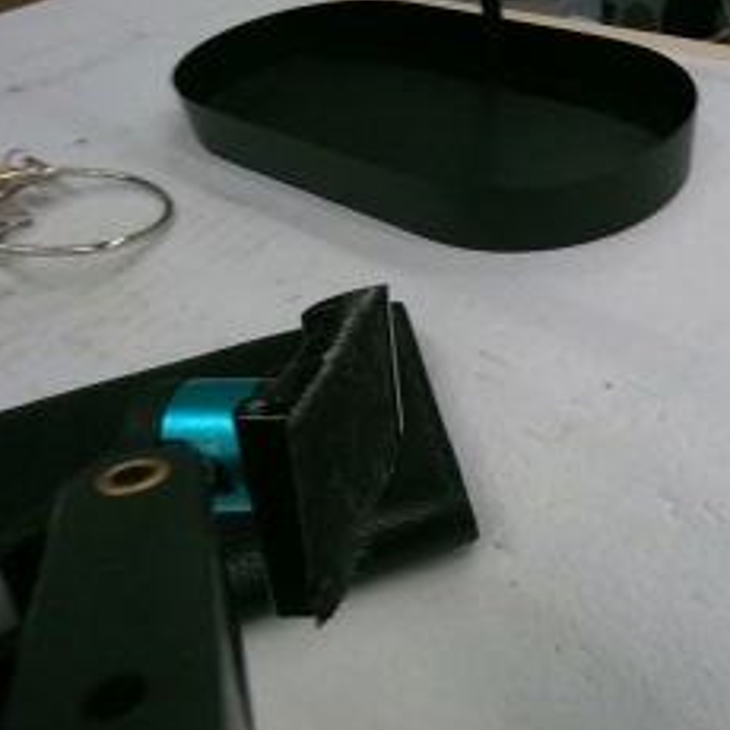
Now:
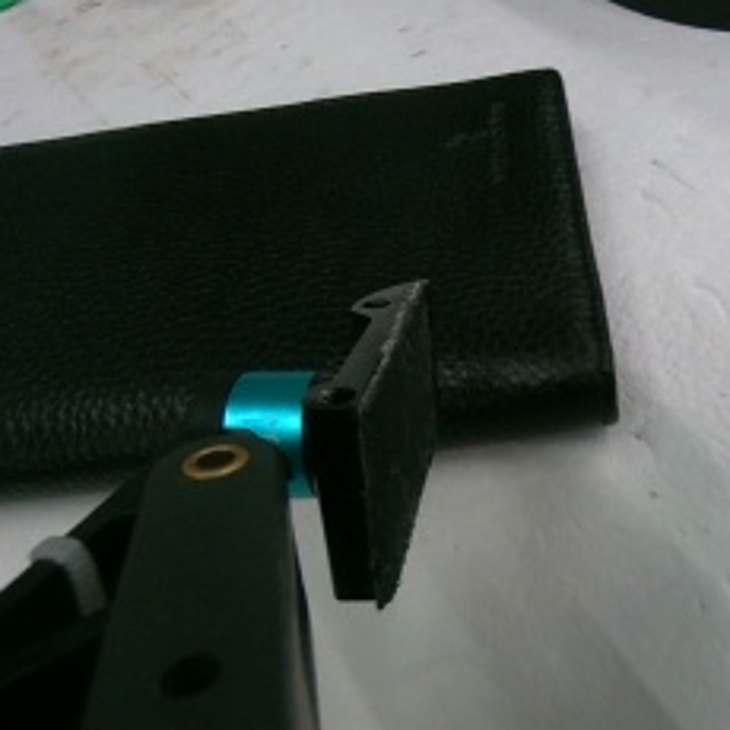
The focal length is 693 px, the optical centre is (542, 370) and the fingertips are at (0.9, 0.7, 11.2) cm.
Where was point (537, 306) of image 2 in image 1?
[410, 467]
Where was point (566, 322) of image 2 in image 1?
[433, 474]
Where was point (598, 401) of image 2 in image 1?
[464, 524]
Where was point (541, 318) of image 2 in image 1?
[414, 475]
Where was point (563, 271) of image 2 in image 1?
[425, 440]
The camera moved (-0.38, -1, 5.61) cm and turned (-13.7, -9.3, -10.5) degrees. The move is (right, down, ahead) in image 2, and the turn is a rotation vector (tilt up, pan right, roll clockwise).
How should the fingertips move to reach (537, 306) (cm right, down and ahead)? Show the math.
Match in image 1: (410, 467)
Lens distortion: small
Without the rotation = (410, 467) rotated by (13.7, 9.3, 10.5) degrees = (524, 286)
Shift in y = 286 - 306 = -20 px
Pixels from centre = 286 - 370 = -84 px
Depth = (focal length × move down - pixels from centre × move ahead) / shift = (693 × (-1) - (-84) × 5.61) / (-20) = (-693 - (-471.24)) / (-20) = -221.76 / (-20) = 11.1 cm
Right of the camera = (x - centre x) × depth / focal length = (537 - 542) × 11.1 / 693 = -0.1 cm
Down from the camera = (y - centre y) × depth / focal length = (306 - 370) × 11.1 / 693 = -1.0 cm
From the fingertips = (right, down, depth) - fingertips = (-0.1, -1.0, 11.1) - (0.9, 0.7, 11.2) = (-1.0, -1.7, -0.1) cm
If I closed now, would that point be between the fingertips? maybe
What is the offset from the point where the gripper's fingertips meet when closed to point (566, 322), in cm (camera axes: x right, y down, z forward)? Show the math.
Match in image 1: (433, 474)
Lens distortion: small
Without the rotation = (433, 474) rotated by (13.7, 9.3, 10.5) degrees = (545, 297)
Shift in y = 297 - 322 = -25 px
Pixels from centre = 297 - 370 = -73 px
Depth = (focal length × move down - pixels from centre × move ahead) / shift = (693 × (-1) - (-73) × 5.61) / (-25) = (-693 - (-409.53)) / (-25) = -283.47 / (-25) = 11.3 cm
Right of the camera = (x - centre x) × depth / focal length = (566 - 542) × 11.3 / 693 = 0.4 cm
Down from the camera = (y - centre y) × depth / focal length = (322 - 370) × 11.3 / 693 = -0.8 cm
From the fingertips = (right, down, depth) - fingertips = (0.4, -0.8, 11.3) - (0.9, 0.7, 11.2) = (-0.5, -1.5, 0.1) cm
If I closed now, would that point be between the fingertips? maybe
